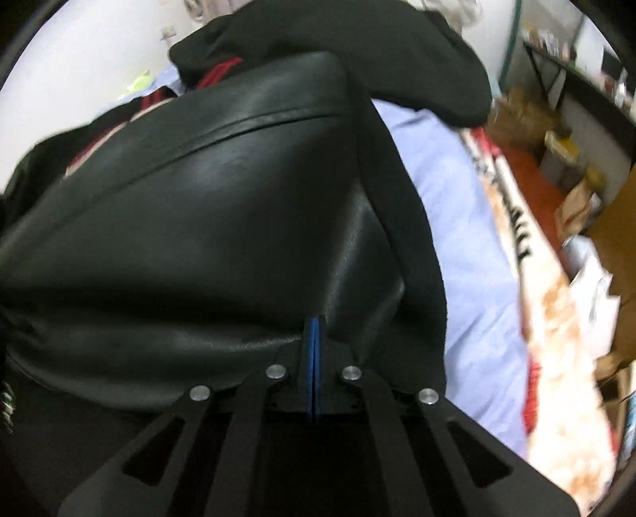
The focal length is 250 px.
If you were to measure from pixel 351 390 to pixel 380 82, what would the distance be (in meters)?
0.29

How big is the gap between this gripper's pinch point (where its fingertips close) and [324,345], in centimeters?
3.6

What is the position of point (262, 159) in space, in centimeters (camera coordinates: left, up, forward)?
(2.7, 5.0, 10.8)

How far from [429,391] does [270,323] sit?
0.247ft

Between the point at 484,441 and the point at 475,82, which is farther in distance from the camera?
the point at 475,82

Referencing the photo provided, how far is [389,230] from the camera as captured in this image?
123 millimetres

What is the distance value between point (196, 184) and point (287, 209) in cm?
4.6

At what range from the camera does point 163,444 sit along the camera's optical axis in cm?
4.3

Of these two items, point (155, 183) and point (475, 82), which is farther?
point (475, 82)

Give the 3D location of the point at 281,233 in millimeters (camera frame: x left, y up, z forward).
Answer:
(17, 14, 112)

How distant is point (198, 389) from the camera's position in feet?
0.21

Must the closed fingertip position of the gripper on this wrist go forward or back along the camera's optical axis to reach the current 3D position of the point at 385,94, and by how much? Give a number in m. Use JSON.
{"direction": "forward", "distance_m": 0.090}

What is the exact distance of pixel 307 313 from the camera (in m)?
0.11

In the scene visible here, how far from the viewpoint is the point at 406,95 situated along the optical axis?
0.21 meters

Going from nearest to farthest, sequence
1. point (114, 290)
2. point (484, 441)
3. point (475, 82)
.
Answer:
point (484, 441) → point (114, 290) → point (475, 82)

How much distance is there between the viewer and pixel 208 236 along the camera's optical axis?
0.333ft

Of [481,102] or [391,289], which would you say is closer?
[391,289]

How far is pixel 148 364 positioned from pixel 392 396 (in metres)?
0.11

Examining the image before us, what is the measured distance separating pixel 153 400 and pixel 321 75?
20.7cm

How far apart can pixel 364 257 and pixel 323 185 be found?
4.2cm

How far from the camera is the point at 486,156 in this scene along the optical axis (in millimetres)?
277

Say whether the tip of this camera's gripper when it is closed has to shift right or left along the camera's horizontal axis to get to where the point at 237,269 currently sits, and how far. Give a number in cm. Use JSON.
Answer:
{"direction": "left", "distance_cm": 3.7}

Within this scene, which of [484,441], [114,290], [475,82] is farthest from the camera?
[475,82]

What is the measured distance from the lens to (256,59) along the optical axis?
20.0 centimetres

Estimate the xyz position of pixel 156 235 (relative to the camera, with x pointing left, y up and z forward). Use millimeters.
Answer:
(75, 13, 95)

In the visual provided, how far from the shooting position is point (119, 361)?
0.296ft

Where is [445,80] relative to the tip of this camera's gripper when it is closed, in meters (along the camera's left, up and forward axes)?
(-0.151, 0.256, 0.071)
